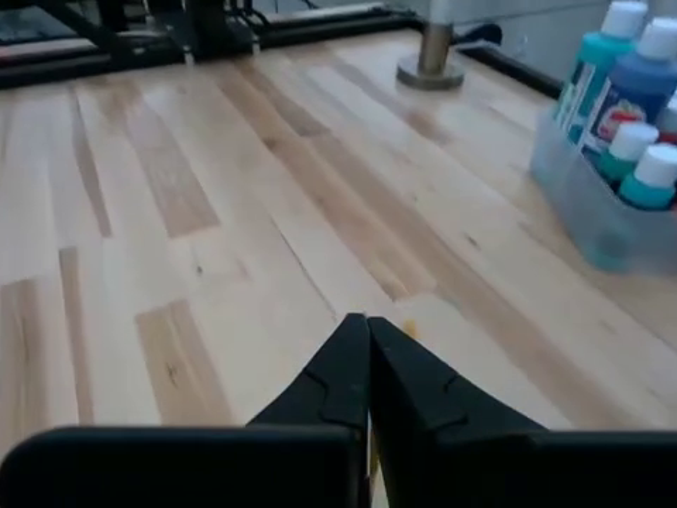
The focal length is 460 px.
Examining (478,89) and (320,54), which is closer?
(478,89)

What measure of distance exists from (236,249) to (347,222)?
0.103 metres

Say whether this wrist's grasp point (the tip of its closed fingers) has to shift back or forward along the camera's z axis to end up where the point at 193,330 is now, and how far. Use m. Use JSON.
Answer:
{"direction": "forward", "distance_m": 0.211}

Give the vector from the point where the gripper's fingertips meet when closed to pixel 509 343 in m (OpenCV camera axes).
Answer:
(0.114, 0.044, 0.217)

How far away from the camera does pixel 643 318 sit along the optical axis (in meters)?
0.349

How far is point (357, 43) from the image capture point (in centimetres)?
77.7

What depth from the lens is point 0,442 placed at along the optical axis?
0.835 ft

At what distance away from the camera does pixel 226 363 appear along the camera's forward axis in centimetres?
30.2

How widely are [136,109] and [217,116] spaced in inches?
4.25

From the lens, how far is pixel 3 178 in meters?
0.450

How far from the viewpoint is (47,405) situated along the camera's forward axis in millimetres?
273

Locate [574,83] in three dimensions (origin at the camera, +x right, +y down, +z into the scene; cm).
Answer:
(21.2, -15.2, 41.5)

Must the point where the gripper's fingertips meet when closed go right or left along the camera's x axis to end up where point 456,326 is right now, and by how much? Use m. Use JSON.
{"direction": "right", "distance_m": 0.078}

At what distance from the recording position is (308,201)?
1.442ft

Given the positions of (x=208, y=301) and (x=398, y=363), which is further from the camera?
(x=208, y=301)

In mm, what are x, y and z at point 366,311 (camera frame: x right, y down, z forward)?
(20, 43, 342)

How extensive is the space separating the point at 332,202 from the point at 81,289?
0.227 meters

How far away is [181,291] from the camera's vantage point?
34.7 cm

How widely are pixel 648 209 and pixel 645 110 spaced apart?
0.082 meters

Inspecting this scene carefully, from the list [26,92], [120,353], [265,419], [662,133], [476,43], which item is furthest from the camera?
[476,43]

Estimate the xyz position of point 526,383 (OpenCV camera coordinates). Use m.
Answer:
(0.123, 0.085, 0.302)

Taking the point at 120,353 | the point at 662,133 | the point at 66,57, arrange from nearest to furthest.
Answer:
the point at 120,353, the point at 662,133, the point at 66,57

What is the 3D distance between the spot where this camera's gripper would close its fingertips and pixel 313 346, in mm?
213

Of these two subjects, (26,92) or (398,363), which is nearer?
(398,363)

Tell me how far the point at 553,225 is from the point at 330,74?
0.401 m

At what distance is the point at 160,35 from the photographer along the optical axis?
709mm

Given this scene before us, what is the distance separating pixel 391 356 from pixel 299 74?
0.655 m
